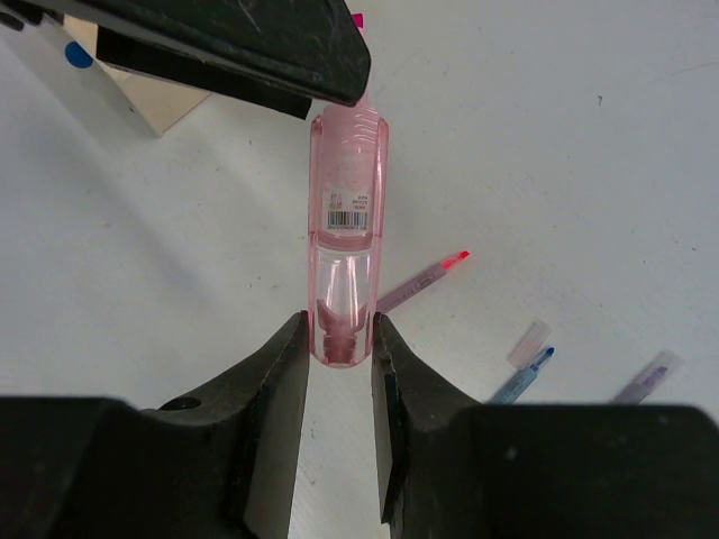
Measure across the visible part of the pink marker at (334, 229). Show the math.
Real span ≈ 2.4 cm
Edges: (308, 229), (382, 231)
Apparent span = sqrt((382 - 308)^2 + (231 - 229)^2) = 74 px
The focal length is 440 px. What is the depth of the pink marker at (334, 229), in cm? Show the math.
Depth = focal length * real span / apparent span = 440 * 2.4 / 74 = 14.3 cm
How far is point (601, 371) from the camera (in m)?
0.34
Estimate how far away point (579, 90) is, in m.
0.39
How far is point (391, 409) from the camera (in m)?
0.08
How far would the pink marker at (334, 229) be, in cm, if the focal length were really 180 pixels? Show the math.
Depth = focal length * real span / apparent span = 180 * 2.4 / 74 = 5.8 cm
